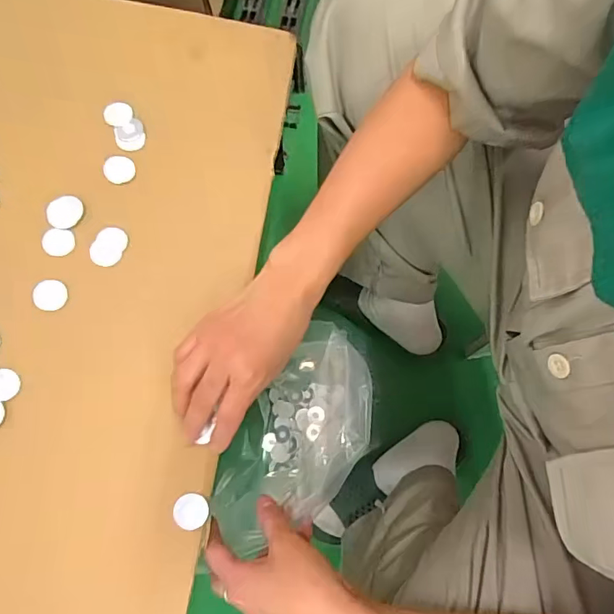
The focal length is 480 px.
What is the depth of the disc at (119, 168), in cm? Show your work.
Opposite edges: (102, 170), (135, 170)
Physical span ≈ 3.0 cm
Span in pixels = 135 − 102 = 33 px
Distance = focal length × physical span / span in pixels = 480 × 3.0 / 33 = 43.6 cm
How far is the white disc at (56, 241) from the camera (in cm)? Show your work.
Opposite edges: (41, 242), (75, 242)
Physical span ≈ 3.0 cm
Span in pixels = 75 − 41 = 34 px
Distance = focal length × physical span / span in pixels = 480 × 3.0 / 34 = 42.4 cm
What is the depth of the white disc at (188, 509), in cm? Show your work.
Opposite edges: (191, 492), (191, 531)
Physical span ≈ 3.1 cm
Span in pixels = 531 − 492 = 39 px
Distance = focal length × physical span / span in pixels = 480 × 3.1 / 39 = 38.2 cm
